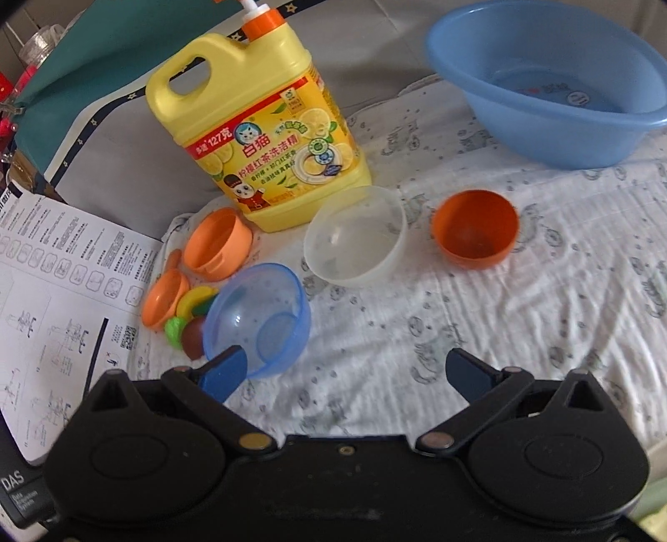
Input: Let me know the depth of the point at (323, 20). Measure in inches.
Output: about 11.7 inches
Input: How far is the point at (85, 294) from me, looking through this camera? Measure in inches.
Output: about 16.6 inches
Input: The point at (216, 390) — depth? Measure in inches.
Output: about 3.9 inches
